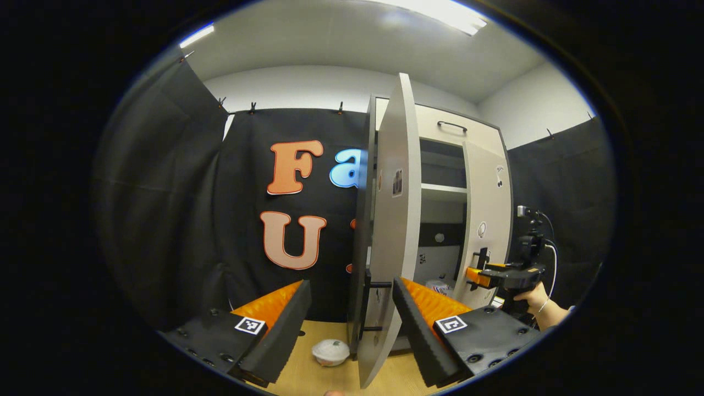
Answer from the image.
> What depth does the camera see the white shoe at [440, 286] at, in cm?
About 54.5 centimetres.
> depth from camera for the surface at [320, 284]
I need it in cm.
73.8 centimetres from the camera.
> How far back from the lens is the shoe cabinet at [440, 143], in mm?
That's 475 millimetres.
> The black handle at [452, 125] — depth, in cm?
Depth: 47.1 centimetres.
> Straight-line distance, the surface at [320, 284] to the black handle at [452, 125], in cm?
92.3 centimetres
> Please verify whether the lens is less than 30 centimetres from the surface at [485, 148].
No
